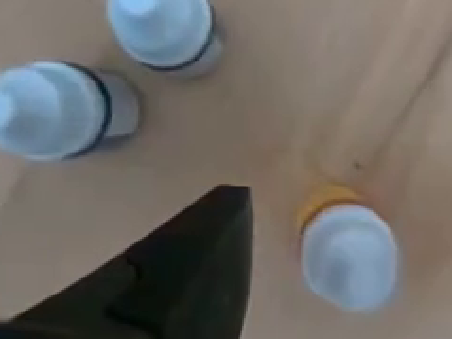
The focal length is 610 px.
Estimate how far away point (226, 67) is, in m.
0.140
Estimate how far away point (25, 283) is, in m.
0.136
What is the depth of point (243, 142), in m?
0.140
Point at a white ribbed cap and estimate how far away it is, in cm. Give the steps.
Position in the image: (40, 107)
Endpoints: (41, 63), (41, 160)
Apparent size = 160 − 63 = 97 px
True size ≈ 1.6 cm
Distance = focal length × true size ÷ apparent size = 610 × 1.6 ÷ 97 = 10.1 cm
